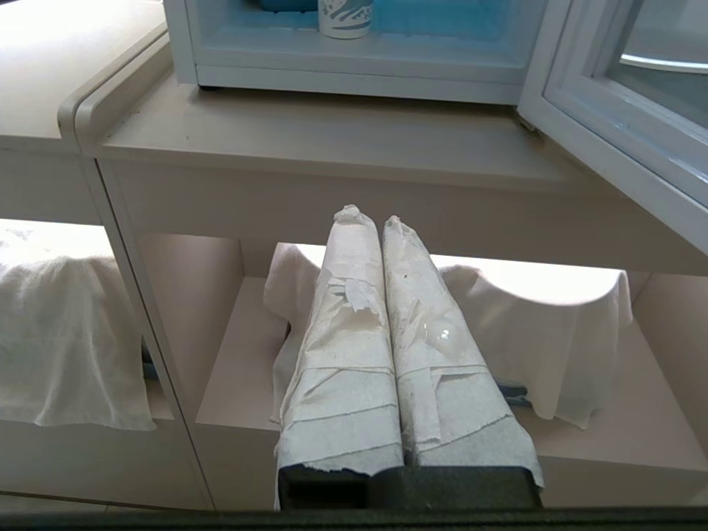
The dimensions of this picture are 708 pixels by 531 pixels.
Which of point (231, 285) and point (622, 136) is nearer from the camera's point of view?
point (622, 136)

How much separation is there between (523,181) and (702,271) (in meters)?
0.247

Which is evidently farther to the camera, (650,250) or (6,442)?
(6,442)

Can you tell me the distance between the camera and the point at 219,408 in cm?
79.5

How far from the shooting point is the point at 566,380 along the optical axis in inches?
29.64

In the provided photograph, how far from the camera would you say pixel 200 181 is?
45.2 cm

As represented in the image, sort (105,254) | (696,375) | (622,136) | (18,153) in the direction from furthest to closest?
(696,375) > (105,254) > (18,153) > (622,136)

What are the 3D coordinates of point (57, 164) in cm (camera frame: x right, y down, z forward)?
(-28.8, -9.8, 45.0)

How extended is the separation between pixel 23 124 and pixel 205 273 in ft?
1.163

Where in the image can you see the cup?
[344,18]

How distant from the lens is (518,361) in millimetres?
751

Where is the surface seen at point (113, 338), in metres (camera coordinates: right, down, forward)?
(-0.386, 0.117, 0.749)

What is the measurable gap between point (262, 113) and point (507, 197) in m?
0.258

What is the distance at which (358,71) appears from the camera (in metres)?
0.487

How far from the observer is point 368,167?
42.9cm

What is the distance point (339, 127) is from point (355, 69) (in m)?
0.065

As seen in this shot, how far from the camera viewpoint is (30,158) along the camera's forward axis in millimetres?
445

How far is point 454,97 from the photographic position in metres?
0.503
